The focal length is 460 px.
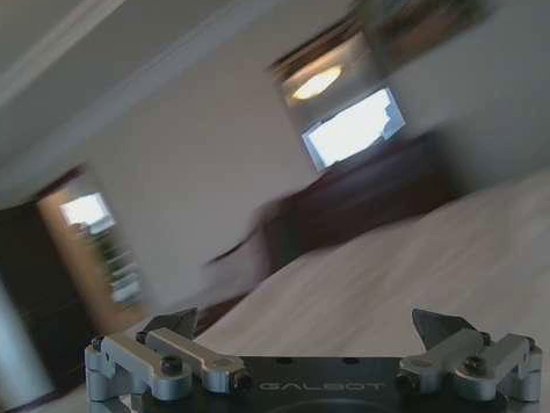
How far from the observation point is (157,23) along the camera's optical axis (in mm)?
3361

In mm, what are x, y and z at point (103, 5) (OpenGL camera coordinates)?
(-1106, 1304, -2970)

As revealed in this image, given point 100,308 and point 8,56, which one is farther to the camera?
point 100,308

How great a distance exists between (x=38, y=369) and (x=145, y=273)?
1.312 metres

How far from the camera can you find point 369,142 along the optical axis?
3460 millimetres

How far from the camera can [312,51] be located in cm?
350.6

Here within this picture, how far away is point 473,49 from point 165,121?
8.588ft

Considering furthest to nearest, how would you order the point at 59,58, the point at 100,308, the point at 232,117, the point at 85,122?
1. the point at 100,308
2. the point at 85,122
3. the point at 232,117
4. the point at 59,58

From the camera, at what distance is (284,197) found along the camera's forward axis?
3276 mm

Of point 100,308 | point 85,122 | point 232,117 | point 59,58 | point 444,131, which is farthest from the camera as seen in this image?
point 100,308

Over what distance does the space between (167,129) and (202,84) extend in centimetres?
55.0

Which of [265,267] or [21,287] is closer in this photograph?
[265,267]

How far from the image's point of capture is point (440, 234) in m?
1.131

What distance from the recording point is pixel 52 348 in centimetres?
441.5

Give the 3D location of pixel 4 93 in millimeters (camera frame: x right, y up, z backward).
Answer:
(-2003, 837, -3396)

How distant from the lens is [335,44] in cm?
342.7

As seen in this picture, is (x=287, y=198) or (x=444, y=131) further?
(x=287, y=198)

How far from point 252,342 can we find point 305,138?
280.8 centimetres

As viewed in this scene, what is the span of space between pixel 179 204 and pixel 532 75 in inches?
119.40

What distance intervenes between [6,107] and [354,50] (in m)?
2.673

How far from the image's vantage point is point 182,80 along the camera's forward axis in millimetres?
4024

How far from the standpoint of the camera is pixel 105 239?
4595mm

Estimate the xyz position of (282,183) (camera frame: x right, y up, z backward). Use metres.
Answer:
(0.065, 0.187, -3.825)
